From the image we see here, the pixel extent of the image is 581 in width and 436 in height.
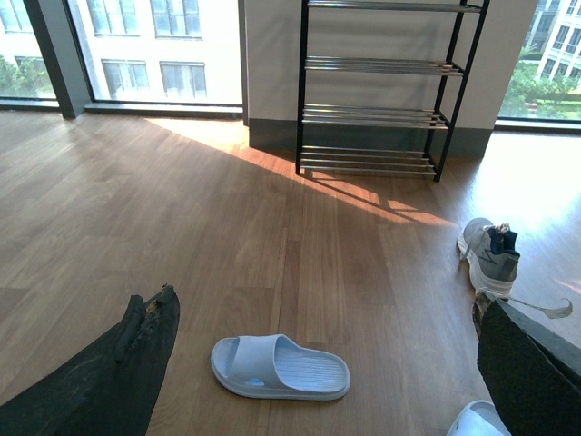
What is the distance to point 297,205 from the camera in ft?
3.614

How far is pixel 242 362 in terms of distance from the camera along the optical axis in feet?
2.028

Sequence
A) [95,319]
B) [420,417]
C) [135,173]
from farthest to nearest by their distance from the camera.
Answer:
[135,173] → [95,319] → [420,417]

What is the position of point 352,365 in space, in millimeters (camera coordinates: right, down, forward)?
(113, 259, 653)

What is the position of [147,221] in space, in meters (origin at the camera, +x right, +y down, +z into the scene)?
(-0.406, -0.004, 1.026)

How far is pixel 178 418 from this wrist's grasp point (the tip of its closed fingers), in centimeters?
58.6

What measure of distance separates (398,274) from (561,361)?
0.808 metres

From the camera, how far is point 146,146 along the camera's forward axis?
4.795 ft

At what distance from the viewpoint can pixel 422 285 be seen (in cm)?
81.7

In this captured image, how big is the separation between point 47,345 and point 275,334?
43.3 cm

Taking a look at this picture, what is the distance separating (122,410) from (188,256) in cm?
85.2

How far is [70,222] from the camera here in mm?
1017

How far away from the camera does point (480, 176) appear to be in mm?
1279

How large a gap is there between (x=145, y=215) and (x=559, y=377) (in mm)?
1088

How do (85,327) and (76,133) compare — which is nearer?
(85,327)

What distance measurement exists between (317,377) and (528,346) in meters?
0.592

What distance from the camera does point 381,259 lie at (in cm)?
89.1

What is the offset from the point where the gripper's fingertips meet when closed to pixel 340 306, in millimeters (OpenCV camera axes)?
(97, 156, 663)

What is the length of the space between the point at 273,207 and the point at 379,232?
1.051ft

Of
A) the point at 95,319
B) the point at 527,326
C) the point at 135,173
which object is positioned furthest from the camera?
the point at 135,173

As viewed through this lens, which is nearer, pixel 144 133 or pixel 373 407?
pixel 373 407

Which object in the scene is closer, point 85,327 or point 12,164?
point 85,327

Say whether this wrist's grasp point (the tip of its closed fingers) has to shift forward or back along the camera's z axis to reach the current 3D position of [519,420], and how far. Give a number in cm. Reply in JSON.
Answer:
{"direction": "back", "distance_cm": 2.4}

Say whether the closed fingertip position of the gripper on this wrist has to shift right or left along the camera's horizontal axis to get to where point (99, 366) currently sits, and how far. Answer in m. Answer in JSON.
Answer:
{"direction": "left", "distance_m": 0.045}

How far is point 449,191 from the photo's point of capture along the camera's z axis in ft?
3.903

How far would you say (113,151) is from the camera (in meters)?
1.425

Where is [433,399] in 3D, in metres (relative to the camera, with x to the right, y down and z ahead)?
(0.239, 0.295, 0.601)
